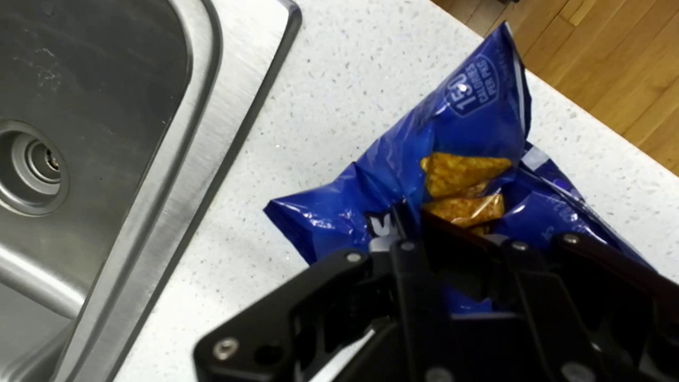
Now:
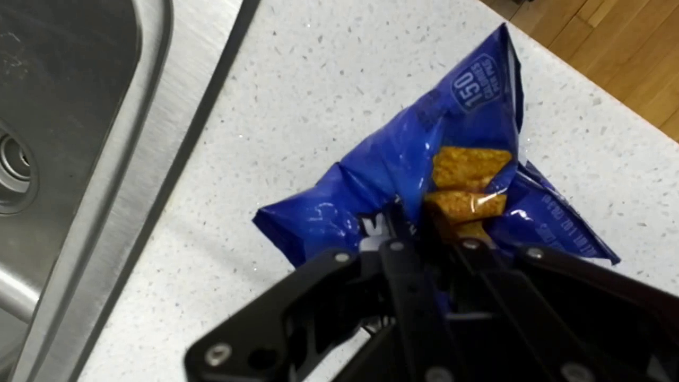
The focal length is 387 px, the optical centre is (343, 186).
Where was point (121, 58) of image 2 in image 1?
[150, 71]
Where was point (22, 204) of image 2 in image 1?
[52, 205]
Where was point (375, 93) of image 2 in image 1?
[393, 109]
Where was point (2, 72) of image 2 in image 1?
[36, 84]
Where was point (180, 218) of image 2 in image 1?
[223, 215]
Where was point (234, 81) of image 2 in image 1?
[273, 101]
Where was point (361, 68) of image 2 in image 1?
[381, 89]
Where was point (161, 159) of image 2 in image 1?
[208, 166]
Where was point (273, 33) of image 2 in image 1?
[308, 60]
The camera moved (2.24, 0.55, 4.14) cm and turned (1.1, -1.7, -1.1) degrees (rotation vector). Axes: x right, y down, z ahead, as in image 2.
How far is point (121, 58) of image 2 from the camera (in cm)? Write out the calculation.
Match in image 1: (150, 71)
Lens distortion: small
Without the rotation = (150, 71) rotated by (-1.1, 1.7, 1.1) degrees = (167, 77)
Disparity in x = 167 - 121 = 46 px
Pixels from centre = 167 - 343 = -176 px
Depth = (focal length * move right - pixels from centre * move ahead) / disparity = (387 * 2.24 - (-176) * 4.14) / 46 = (866.88 - (-728.64)) / 46 = 1595.52 / 46 = 34.7 cm
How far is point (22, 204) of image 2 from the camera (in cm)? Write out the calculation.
Match in image 1: (52, 205)
Lens distortion: small
Without the rotation = (52, 205) rotated by (-1.1, 1.7, 1.1) degrees = (69, 207)
Disparity in x = 69 - 22 = 47 px
Pixels from centre = 69 - 343 = -274 px
Depth = (focal length * move right - pixels from centre * move ahead) / disparity = (387 * 2.24 - (-274) * 4.14) / 47 = (866.88 - (-1134.36)) / 47 = 2001.24 / 47 = 42.6 cm
